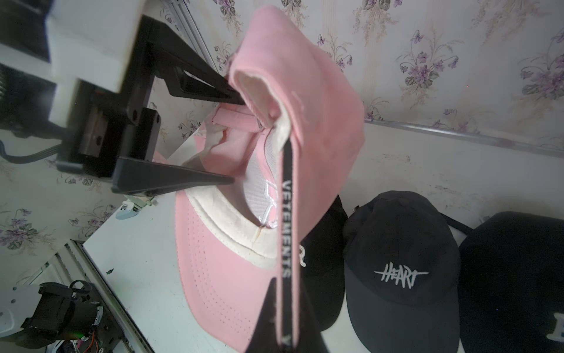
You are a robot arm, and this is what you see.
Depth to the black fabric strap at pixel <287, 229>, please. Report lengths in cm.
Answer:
6.2 cm
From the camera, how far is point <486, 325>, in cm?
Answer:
29.0 cm
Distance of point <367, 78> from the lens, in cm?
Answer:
56.3 cm
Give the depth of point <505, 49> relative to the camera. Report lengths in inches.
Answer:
15.2 in
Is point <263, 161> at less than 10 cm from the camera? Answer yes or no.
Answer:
no
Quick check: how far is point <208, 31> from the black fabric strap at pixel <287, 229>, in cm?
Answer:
88.2 cm
